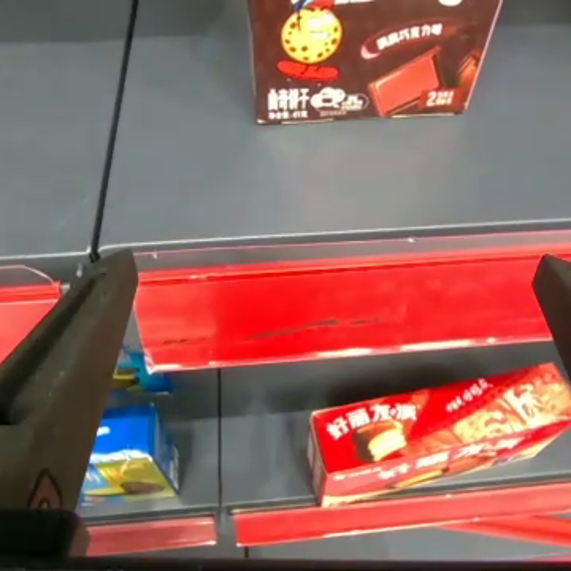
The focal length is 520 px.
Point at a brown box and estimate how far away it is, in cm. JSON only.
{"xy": [359, 57], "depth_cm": 19.5}
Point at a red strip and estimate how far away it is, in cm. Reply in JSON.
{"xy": [302, 524], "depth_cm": 49.2}
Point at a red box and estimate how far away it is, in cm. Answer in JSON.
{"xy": [390, 443], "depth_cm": 43.8}
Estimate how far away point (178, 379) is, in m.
0.56
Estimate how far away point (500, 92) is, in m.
0.23
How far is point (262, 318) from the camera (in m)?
0.19
